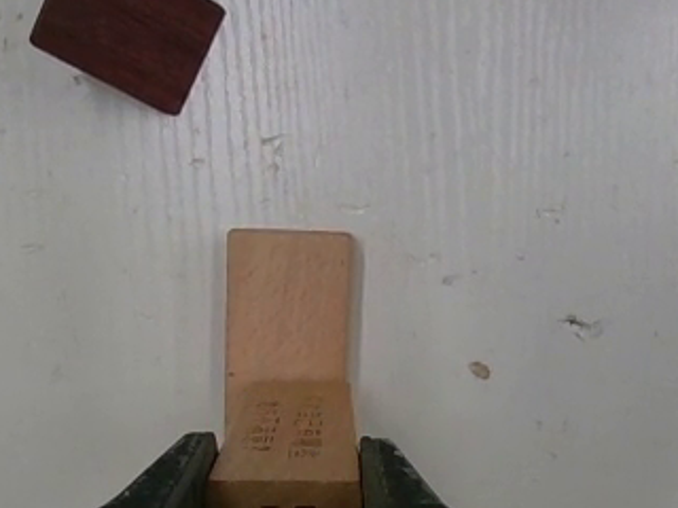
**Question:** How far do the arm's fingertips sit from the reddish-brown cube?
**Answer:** About 112 millimetres from the reddish-brown cube.

